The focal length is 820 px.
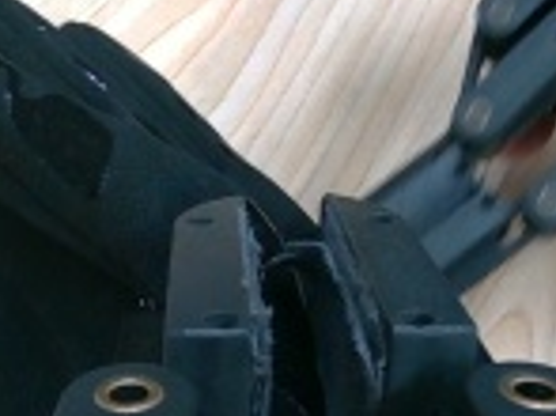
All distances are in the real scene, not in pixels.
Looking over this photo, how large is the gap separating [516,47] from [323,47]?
8.4cm

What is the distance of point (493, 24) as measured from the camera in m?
0.179

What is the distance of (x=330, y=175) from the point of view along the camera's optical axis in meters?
0.229

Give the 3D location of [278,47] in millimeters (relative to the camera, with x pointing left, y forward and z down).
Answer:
(1, 249, -47)

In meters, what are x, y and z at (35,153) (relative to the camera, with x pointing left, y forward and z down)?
(0.036, 0.122, -0.008)

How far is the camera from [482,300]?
0.733 feet

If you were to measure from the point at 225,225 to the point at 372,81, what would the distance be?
166 mm

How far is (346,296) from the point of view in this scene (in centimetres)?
9.3

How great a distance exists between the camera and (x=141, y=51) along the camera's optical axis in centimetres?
22.9

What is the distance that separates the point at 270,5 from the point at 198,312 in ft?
0.626

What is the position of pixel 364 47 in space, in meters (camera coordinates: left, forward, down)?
(-0.027, 0.264, -0.050)

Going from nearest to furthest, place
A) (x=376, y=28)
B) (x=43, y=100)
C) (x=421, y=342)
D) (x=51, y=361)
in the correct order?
(x=421, y=342), (x=43, y=100), (x=51, y=361), (x=376, y=28)

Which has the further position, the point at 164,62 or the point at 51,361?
the point at 164,62

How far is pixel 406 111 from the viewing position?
0.254m

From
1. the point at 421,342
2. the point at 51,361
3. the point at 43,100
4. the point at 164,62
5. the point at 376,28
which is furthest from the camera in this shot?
the point at 376,28

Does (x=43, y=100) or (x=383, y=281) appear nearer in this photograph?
(x=383, y=281)

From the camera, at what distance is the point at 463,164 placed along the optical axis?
6.79 inches

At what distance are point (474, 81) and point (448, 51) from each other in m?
0.099

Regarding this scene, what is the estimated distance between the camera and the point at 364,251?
96mm

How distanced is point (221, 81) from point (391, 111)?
53 millimetres

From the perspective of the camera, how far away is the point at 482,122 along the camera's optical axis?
17.2cm

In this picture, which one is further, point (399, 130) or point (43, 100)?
point (399, 130)
